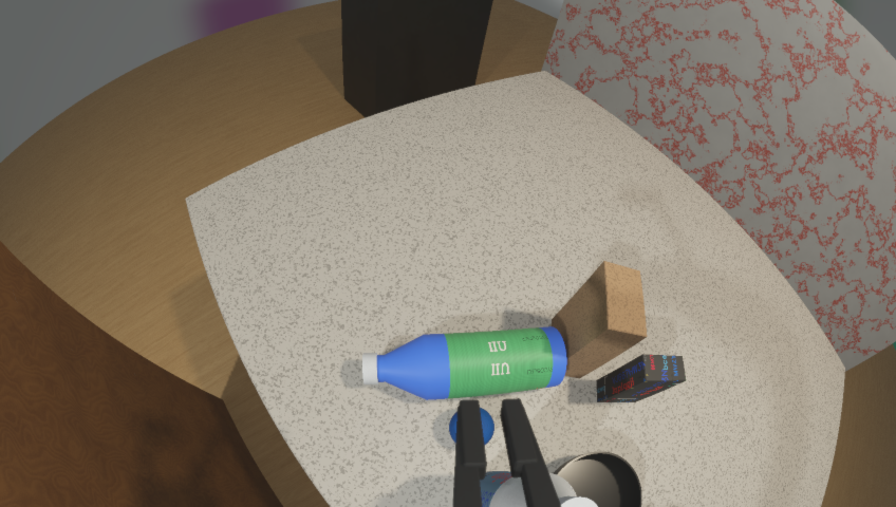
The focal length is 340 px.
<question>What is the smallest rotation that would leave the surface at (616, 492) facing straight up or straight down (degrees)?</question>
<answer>1 degree</answer>
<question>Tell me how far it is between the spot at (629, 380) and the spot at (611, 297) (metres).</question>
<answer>0.10 m</answer>
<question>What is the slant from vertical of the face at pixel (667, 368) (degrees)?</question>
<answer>90 degrees</answer>
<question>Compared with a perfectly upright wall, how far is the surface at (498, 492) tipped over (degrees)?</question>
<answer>1 degree</answer>
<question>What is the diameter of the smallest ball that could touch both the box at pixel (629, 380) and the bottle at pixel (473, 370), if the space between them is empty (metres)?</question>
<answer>0.06 m</answer>
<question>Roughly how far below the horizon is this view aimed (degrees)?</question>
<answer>55 degrees</answer>
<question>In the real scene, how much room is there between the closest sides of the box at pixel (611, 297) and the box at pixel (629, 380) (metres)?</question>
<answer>0.02 m</answer>
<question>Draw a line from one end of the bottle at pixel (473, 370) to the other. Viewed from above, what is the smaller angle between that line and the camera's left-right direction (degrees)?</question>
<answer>6 degrees</answer>
